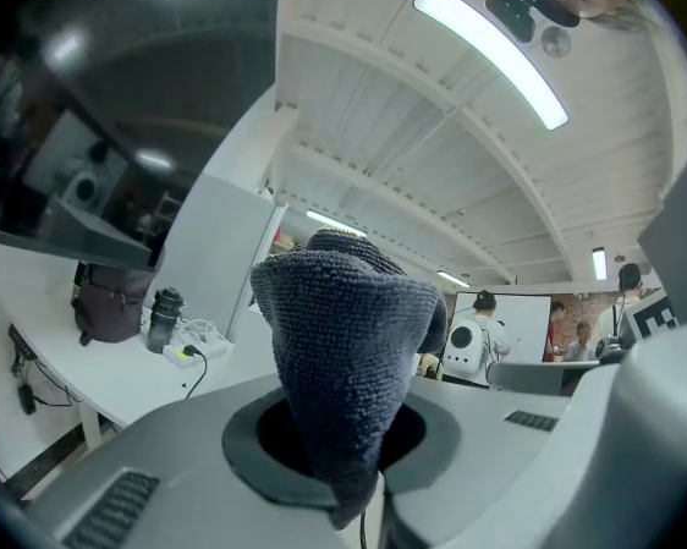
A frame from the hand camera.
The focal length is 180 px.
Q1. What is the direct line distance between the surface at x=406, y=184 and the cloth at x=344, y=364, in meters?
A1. Roughly 2.870m in a straight line.

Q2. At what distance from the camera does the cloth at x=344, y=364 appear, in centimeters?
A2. Close to 5.5cm.

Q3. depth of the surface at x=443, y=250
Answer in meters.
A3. It's roughly 3.995m from the lens.

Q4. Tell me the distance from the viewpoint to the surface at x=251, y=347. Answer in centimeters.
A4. The depth is 33.3cm.

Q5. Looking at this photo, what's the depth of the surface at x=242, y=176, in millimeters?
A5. The camera is 1371mm from the surface at x=242, y=176.

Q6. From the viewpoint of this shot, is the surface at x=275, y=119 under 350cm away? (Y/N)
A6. Y

